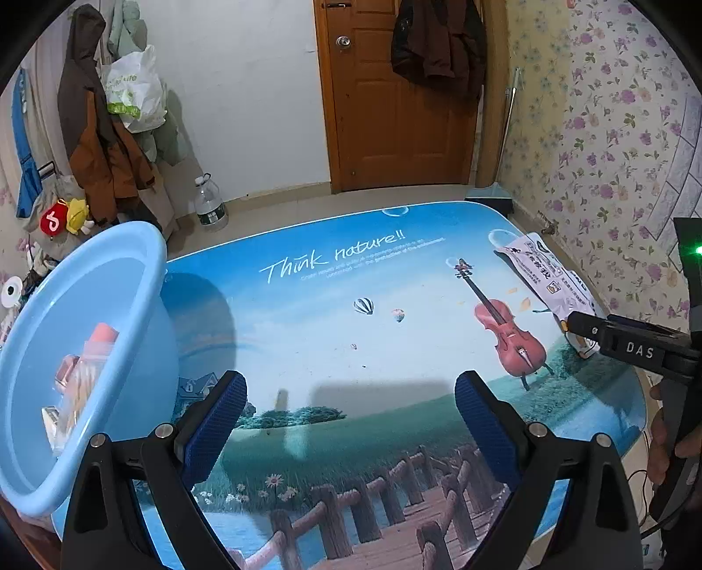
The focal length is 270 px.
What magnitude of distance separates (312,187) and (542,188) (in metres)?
1.27

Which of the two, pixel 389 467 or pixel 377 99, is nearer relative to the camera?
pixel 389 467

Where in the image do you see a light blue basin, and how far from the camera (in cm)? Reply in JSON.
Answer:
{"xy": [145, 281], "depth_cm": 10.9}

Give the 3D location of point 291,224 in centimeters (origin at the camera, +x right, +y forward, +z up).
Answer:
(-30.7, 134.1, 37.7)

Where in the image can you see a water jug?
(209, 204)

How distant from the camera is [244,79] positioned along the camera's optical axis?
929 millimetres

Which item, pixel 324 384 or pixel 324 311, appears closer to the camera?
pixel 324 384

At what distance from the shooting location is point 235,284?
0.25 metres

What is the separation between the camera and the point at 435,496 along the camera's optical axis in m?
0.12

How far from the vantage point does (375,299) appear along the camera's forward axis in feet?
0.74

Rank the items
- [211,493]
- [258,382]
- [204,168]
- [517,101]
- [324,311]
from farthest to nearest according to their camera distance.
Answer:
[204,168] > [517,101] > [324,311] > [258,382] > [211,493]

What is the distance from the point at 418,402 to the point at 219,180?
158.4 centimetres

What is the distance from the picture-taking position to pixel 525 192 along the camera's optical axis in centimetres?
115.3

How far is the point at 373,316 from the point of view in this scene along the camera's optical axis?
0.21 metres

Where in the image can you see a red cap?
(105, 335)

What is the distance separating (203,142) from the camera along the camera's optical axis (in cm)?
112.3

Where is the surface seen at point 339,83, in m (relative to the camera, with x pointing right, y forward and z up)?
(-0.055, 1.039, 1.071)

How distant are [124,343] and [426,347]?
0.602 feet

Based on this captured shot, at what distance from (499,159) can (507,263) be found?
1.38m

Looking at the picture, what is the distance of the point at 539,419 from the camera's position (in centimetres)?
13.7
